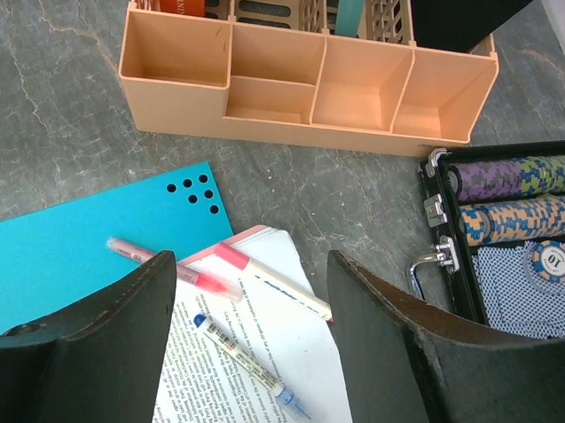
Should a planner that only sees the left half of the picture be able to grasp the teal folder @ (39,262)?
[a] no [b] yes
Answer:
b
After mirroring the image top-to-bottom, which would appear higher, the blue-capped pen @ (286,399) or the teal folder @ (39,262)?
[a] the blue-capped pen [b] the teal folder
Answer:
a
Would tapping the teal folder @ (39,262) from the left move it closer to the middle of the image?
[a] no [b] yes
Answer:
b
